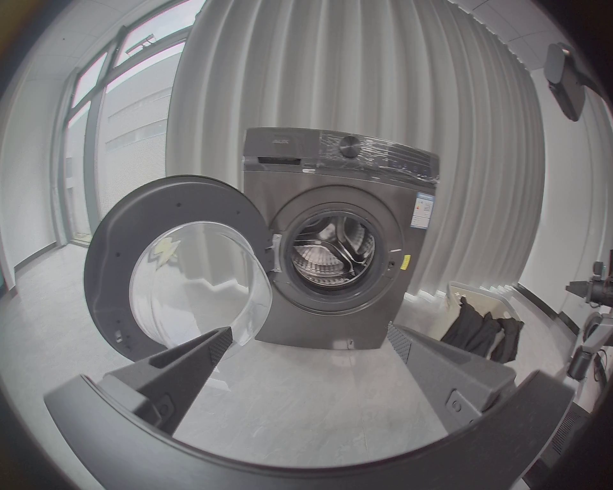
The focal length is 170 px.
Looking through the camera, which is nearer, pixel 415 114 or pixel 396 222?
pixel 396 222

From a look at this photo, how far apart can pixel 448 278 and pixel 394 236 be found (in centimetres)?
106.8

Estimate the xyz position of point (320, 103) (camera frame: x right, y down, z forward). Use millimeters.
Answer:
(71, -725, 685)

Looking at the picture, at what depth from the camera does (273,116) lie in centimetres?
68.9

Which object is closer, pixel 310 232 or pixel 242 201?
pixel 242 201

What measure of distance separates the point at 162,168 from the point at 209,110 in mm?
480

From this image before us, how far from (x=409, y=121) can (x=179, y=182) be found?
1.113 meters

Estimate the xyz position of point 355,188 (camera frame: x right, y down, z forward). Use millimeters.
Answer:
(136, -157, 436)

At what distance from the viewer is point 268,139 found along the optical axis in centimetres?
39.3

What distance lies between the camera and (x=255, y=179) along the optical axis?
436 mm

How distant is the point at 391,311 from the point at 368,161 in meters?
0.541

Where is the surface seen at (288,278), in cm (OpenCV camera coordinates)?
(-6.0, 11.1, 55.3)

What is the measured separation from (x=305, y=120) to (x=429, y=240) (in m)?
1.030

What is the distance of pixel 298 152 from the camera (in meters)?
0.399

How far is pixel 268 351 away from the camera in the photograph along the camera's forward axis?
645 mm

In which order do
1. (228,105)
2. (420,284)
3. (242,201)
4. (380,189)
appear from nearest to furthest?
(242,201) → (380,189) → (228,105) → (420,284)

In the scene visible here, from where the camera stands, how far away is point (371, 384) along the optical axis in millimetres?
512

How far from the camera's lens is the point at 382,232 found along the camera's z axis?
481 mm

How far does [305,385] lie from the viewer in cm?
51.1

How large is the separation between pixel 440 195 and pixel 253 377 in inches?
52.98

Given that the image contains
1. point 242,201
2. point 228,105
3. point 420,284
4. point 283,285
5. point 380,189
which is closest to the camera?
point 242,201

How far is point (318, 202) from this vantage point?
45.9 cm

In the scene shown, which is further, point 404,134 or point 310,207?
point 404,134
